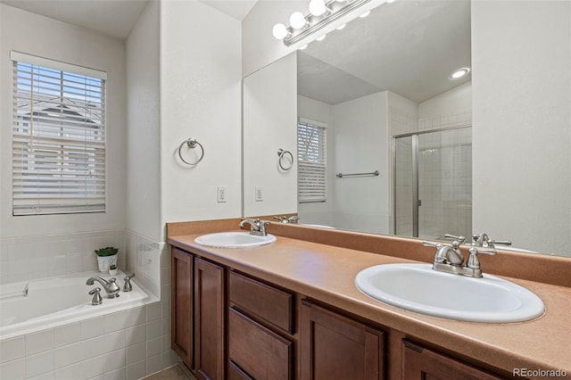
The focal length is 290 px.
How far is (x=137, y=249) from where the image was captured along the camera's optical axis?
2.30 meters

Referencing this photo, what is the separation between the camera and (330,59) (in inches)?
69.1

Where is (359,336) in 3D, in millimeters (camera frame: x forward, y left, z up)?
(800, -207, -412)

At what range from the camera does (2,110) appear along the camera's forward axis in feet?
6.91

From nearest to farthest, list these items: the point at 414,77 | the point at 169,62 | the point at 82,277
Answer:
the point at 414,77, the point at 169,62, the point at 82,277

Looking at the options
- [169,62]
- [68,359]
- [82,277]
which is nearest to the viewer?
[68,359]

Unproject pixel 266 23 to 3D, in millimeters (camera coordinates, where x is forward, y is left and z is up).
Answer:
(2125, 143, 1240)

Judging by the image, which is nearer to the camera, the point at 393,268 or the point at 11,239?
the point at 393,268

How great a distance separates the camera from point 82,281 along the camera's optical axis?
229 cm

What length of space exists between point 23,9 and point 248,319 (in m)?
2.82

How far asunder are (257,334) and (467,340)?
32.8 inches

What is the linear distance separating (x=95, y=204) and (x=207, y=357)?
1.74 meters

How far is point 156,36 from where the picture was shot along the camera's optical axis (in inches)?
77.4

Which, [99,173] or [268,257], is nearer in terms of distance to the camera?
[268,257]

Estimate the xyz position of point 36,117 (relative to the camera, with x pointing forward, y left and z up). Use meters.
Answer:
(2.23, 1.95, 0.57)

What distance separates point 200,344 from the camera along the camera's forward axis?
1.62m

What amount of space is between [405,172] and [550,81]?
1.90 feet

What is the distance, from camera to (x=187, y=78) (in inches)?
80.1

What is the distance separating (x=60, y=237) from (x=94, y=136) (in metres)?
0.89

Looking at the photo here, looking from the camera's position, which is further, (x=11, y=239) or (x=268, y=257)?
(x=11, y=239)

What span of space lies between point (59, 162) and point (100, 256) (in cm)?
84

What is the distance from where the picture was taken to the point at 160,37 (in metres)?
1.93

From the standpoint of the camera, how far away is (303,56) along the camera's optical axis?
1898 mm
